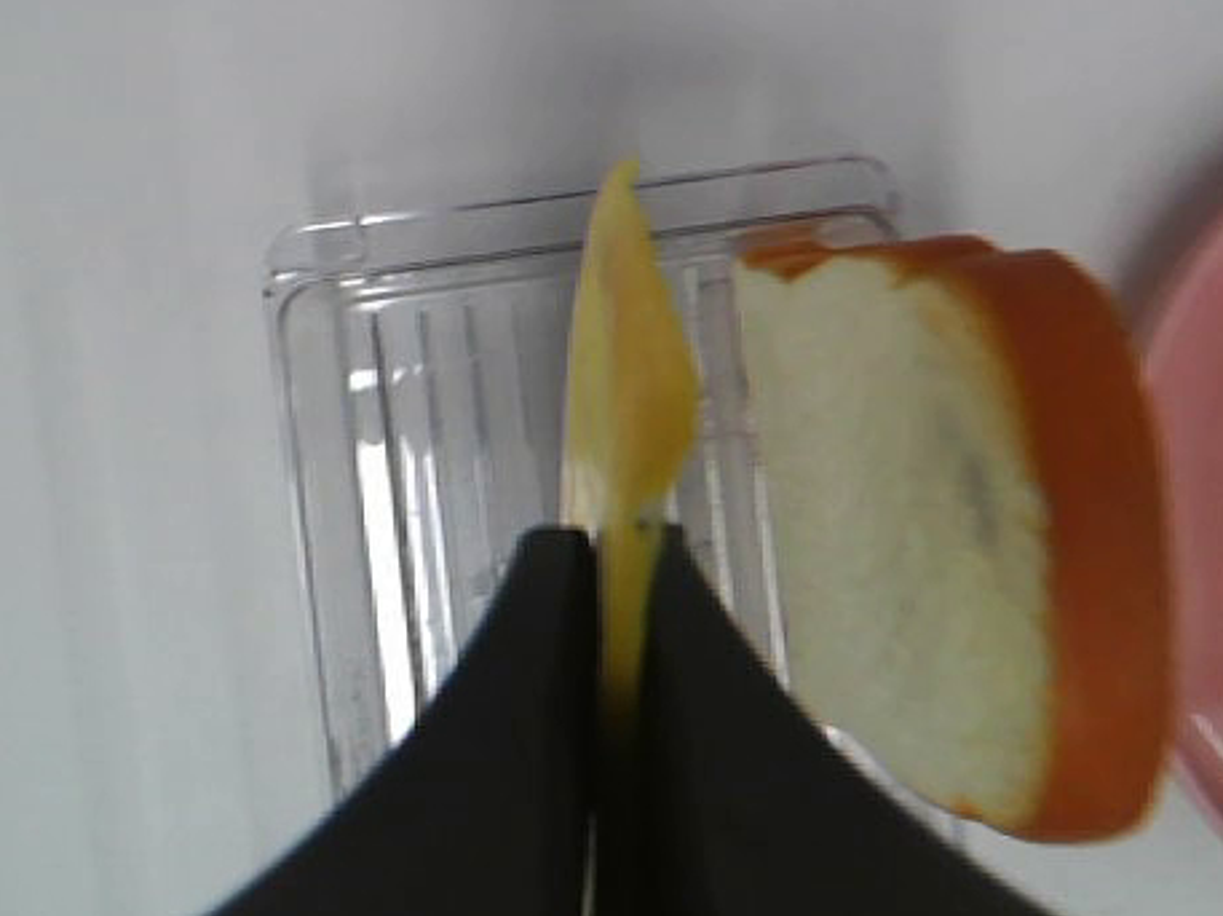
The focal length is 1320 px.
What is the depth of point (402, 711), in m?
0.32
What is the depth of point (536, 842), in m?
0.07
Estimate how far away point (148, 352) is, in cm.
31.4
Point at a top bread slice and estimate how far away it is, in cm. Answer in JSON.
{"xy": [951, 413], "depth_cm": 21.1}
